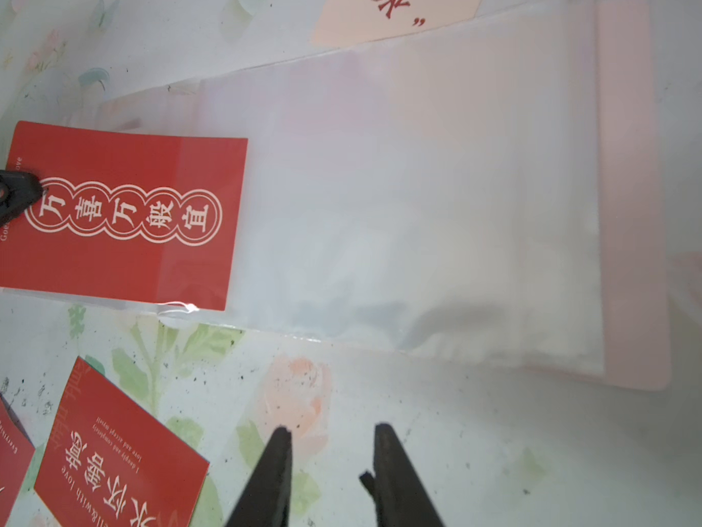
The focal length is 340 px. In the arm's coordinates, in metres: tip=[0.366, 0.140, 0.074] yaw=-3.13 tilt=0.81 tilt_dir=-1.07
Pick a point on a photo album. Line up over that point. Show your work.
Photo album: at (628, 190)
Going straight down, the gripper lands at: (398, 398)
Offset right in the image ≈ 0.092 m
Offset up in the image ≈ 0.076 m
Image right, in the arm's axes = (cos(yaw), sin(yaw)) = (cos(-3.13), sin(-3.13)) = (-1.000, -0.012)
Image up, in the arm's axes = (-sin(yaw), cos(yaw)) = (0.012, -1.000)
Move = offset right × image right + offset up × image up = 0.092 × (-1.000, -0.012) + 0.076 × (0.012, -1.000) = (-0.091, -0.077) m
New position = tip + move = (0.366, 0.140) + (-0.091, -0.077) = (0.275, 0.063) m
Length of the move = √((-0.091)² + (-0.077)²) = 0.119 m
Lined up before moving (within 0.02 m)? 0.119 ≥ 0.02, so no
